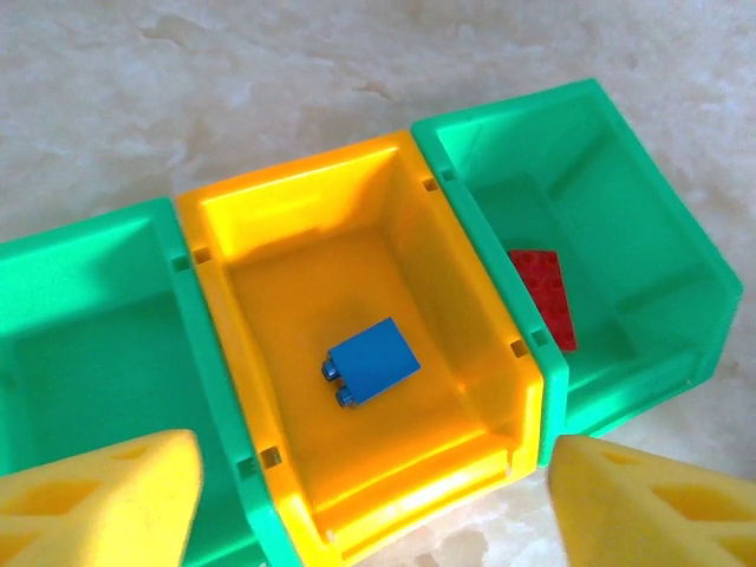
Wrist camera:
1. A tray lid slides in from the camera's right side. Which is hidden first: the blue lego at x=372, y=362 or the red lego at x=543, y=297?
The red lego.
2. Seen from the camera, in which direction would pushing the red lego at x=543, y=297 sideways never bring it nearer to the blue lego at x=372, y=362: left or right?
Right.
